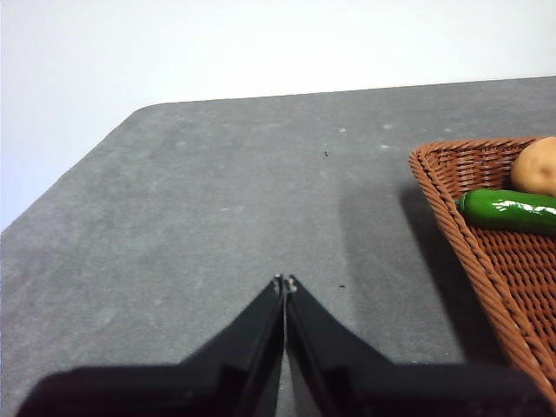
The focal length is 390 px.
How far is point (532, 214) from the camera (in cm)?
30.6
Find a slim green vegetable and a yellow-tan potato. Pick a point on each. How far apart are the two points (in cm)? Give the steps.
Slim green vegetable: pixel (508, 211), depth ≈ 31.2 cm
Yellow-tan potato: pixel (536, 166), depth ≈ 31.4 cm
Offset across the image ≈ 4.3 cm
Depth offset = 31.4 - 31.2 = 0.2 cm
Total distance = √(offset across the image² + depth offset²) = √(4.3² + 0.2²) = 4.3 cm
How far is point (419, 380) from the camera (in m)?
0.054
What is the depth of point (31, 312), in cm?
30.4
